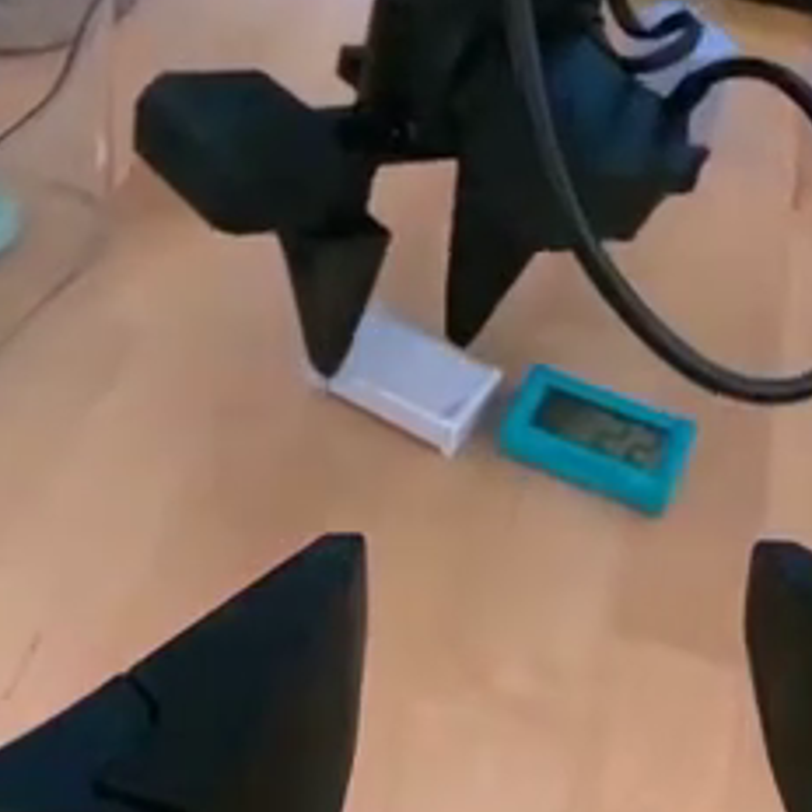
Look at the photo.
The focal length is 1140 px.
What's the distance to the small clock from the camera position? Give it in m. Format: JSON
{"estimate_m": 0.395}
